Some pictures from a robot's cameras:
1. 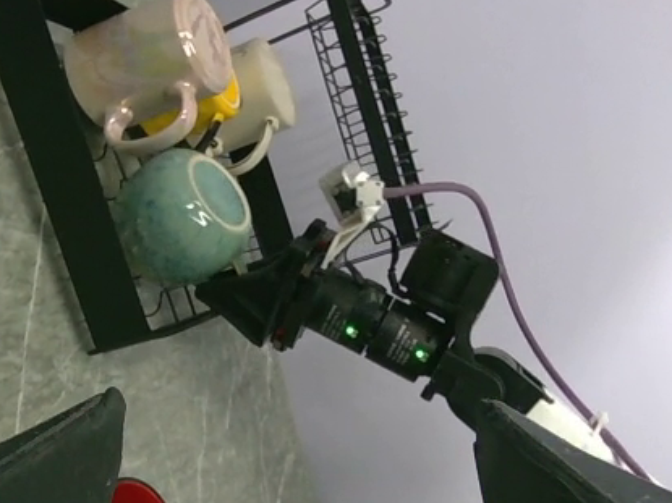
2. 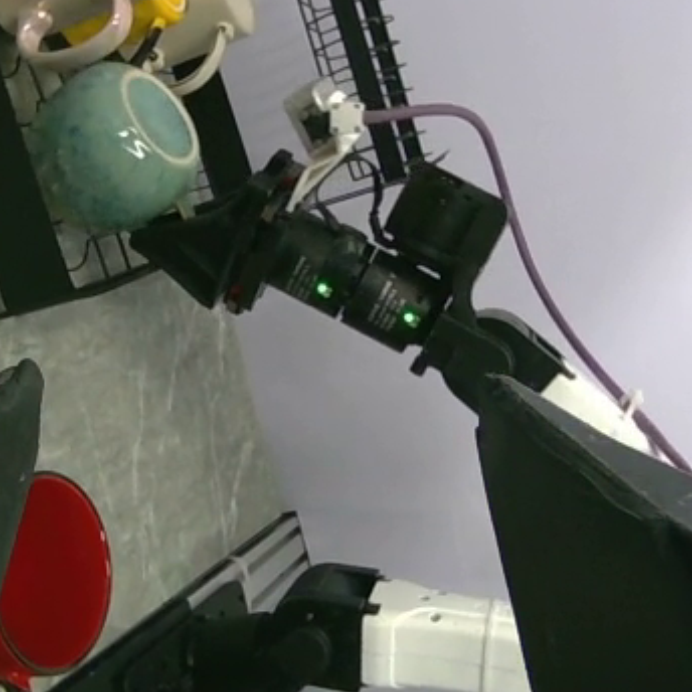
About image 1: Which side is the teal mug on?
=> left
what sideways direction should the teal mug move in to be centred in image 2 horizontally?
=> right
